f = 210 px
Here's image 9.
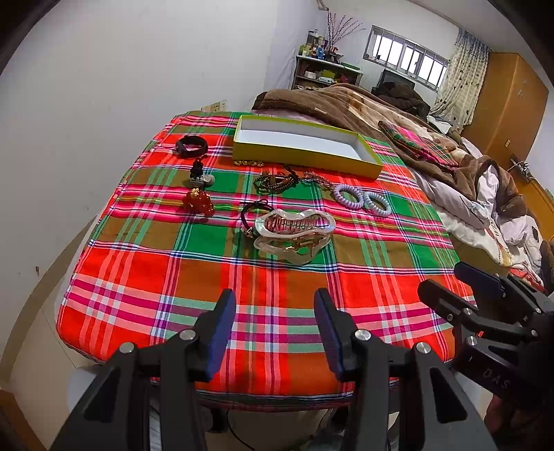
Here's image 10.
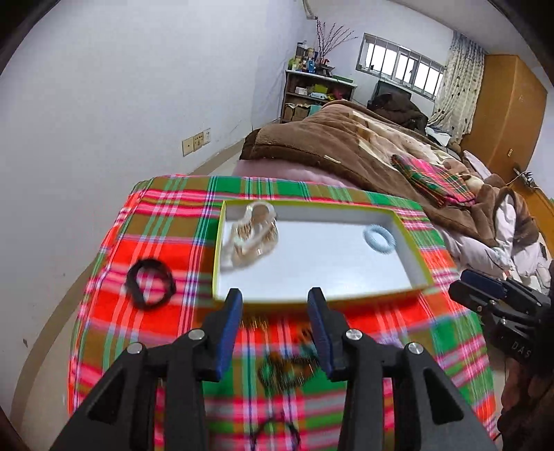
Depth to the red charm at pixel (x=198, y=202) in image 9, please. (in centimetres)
23.8 cm.
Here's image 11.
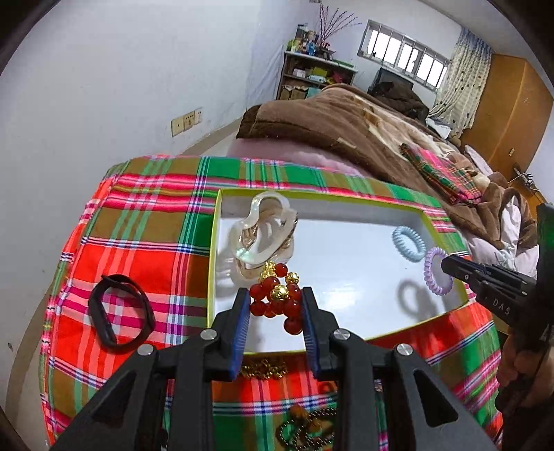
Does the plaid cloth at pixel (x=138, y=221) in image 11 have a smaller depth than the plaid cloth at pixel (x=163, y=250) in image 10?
Yes.
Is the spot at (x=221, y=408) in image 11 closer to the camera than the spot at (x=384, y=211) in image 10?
Yes.
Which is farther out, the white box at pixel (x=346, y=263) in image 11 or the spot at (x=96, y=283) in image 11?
The white box at pixel (x=346, y=263) in image 11.
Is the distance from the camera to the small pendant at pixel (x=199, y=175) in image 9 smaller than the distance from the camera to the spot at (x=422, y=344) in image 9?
No.
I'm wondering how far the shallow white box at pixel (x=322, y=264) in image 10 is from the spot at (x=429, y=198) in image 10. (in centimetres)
55.6 cm.
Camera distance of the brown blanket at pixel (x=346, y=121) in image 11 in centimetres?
46.5 cm.
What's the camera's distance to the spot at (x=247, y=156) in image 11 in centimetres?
39.1 cm.
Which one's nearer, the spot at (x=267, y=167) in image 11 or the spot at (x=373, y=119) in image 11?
The spot at (x=267, y=167) in image 11.
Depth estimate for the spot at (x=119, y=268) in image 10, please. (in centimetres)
21.8 cm.
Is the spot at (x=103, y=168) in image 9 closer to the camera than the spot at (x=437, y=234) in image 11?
No.
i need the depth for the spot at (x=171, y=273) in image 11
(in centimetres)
16.9 cm.
